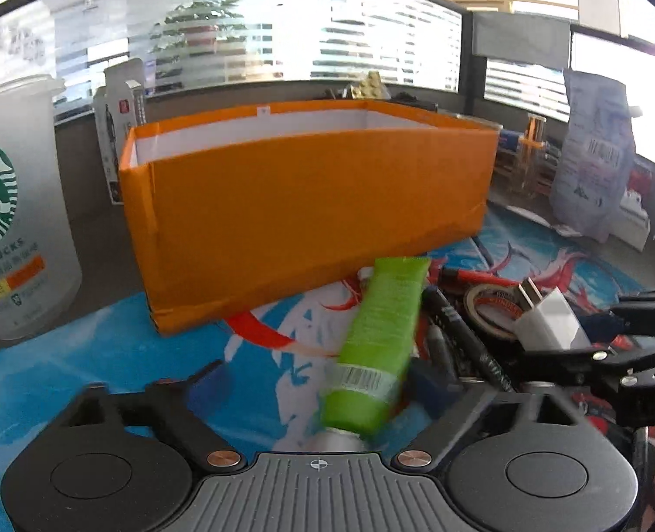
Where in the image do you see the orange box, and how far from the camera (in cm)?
x=310, y=201, 17.8 cm
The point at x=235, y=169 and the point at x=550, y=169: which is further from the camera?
the point at x=550, y=169
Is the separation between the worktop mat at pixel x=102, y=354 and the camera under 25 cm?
yes
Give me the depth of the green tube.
15.1 cm
